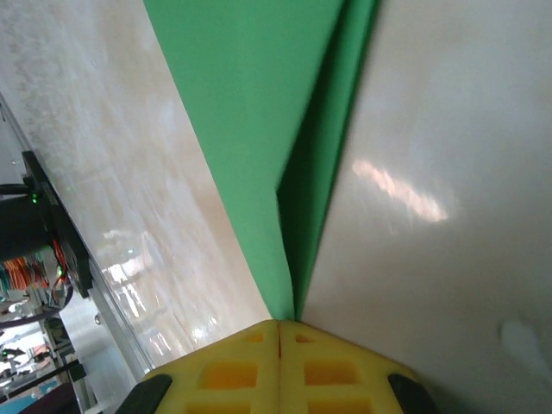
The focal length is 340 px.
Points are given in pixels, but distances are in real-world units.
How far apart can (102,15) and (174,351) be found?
161mm

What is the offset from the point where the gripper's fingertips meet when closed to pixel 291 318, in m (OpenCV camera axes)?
(0.003, -0.006, -0.003)

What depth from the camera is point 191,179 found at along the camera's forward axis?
11.3 centimetres

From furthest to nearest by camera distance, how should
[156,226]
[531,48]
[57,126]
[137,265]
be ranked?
[57,126] > [137,265] > [156,226] > [531,48]

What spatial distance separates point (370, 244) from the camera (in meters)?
0.065

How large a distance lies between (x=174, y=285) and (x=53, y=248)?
10.99 inches

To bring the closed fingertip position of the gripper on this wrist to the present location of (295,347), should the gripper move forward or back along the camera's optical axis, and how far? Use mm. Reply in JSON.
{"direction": "back", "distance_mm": 18}

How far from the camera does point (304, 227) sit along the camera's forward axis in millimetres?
77

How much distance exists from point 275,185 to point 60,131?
0.237 m

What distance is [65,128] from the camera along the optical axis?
9.29 inches

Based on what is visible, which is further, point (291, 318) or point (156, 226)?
point (156, 226)

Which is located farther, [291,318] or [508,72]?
[291,318]

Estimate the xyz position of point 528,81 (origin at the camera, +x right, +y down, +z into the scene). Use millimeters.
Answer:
(30, -16, 40)

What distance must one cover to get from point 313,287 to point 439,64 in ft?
0.175

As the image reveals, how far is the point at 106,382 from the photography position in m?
0.460

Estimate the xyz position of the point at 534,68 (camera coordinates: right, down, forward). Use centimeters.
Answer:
(3.0, -1.7, 4.0)

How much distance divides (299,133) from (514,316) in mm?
48

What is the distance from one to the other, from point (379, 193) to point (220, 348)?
48mm

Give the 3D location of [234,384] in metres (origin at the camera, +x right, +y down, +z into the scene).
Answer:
(-0.009, 0.038, 0.073)

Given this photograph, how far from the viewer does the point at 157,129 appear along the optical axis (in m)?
0.122

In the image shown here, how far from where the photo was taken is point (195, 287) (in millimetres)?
136

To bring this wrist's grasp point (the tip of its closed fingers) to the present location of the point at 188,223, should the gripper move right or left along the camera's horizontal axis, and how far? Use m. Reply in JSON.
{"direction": "left", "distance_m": 0.033}

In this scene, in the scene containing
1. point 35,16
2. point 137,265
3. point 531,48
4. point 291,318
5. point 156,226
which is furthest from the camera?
point 35,16

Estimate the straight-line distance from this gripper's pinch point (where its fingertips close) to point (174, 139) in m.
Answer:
0.072

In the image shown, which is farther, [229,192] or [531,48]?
[229,192]

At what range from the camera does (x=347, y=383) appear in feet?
0.232

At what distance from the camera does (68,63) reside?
184mm
